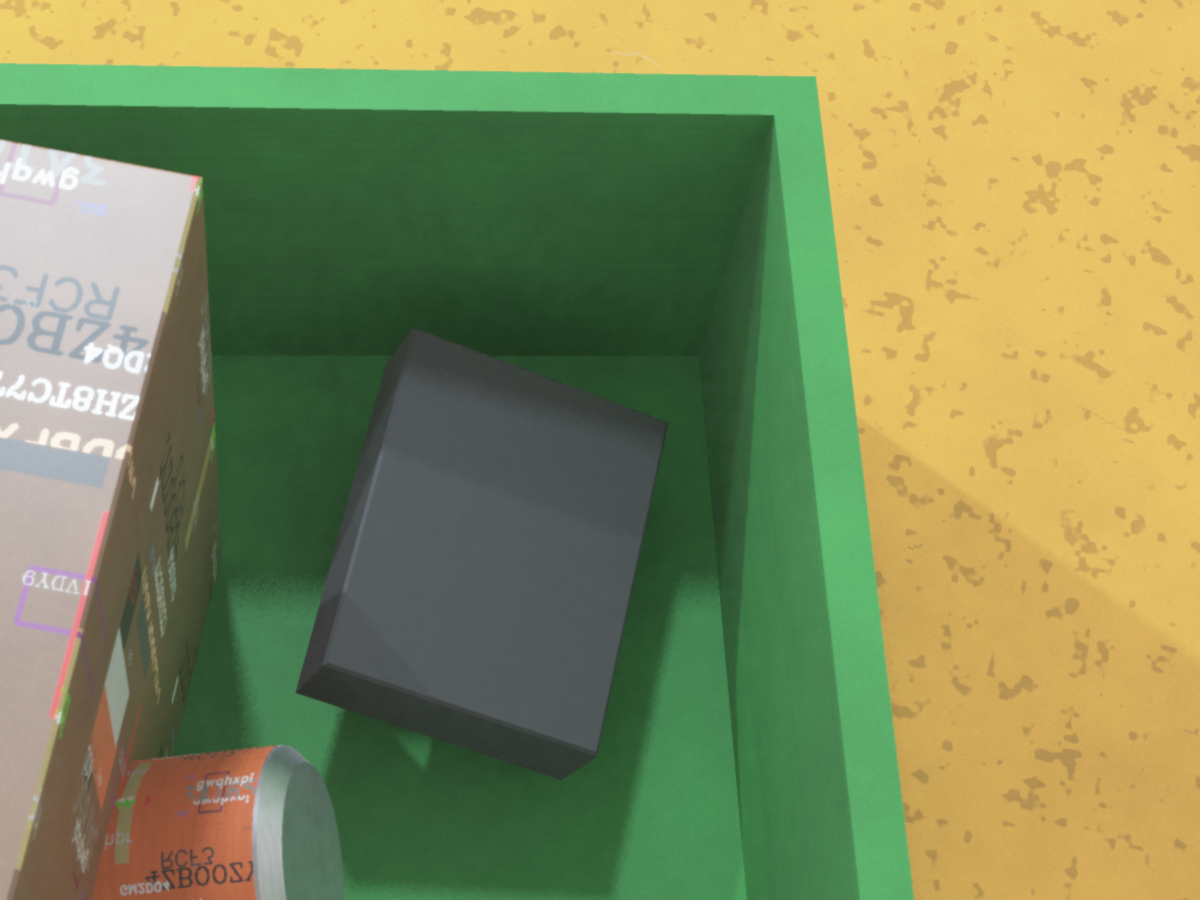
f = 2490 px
Need the closer of the point at (711, 166) and the point at (141, 590) to the camera. point at (141, 590)
Tell me the distance from the camera to the box at (486, 558). Report lengths in inches. 23.3
What's the distance to the point at (585, 794) from the camera position in inches? 24.4
Which is at less depth: the point at (303, 765) or the point at (312, 345)? point at (303, 765)
